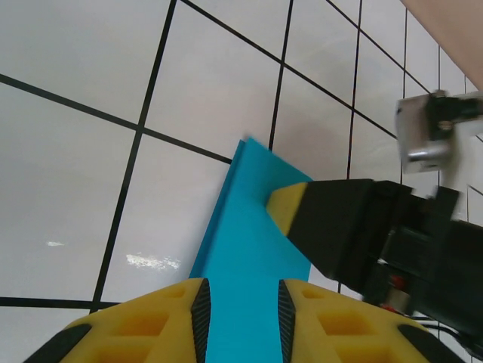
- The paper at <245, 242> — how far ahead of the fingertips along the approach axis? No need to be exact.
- Approx. 10cm.
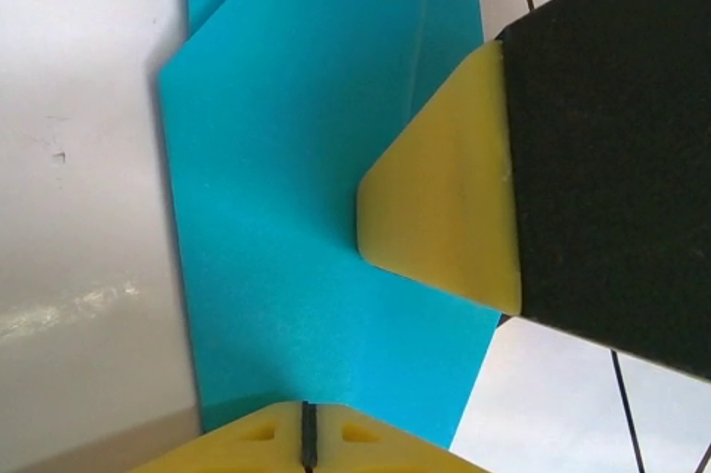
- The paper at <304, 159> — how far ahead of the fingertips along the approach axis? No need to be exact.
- Approx. 3cm.
